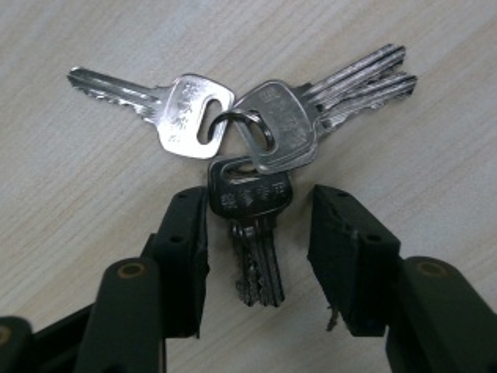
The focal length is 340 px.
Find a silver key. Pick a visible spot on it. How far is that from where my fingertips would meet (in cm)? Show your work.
Where the fingertips would meet: at (261, 211), depth ≈ 11.4 cm
Silver key: at (170, 106), depth ≈ 10.8 cm
Ahead = object depth - fingertip depth = 10.8 - 11.4 = -0.6 cm
Right of the fingertips ≈ -2.9 cm
Down from the fingertips ≈ -3.4 cm
Total distance = sqrt(ahead^2 + right^2 + down^2) = sqrt((-0.6)^2 + (-2.9)^2 + (-3.4)^2) = 4.5 cm
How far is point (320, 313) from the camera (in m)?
0.12
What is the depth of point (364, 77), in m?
0.10
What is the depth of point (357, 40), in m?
0.10
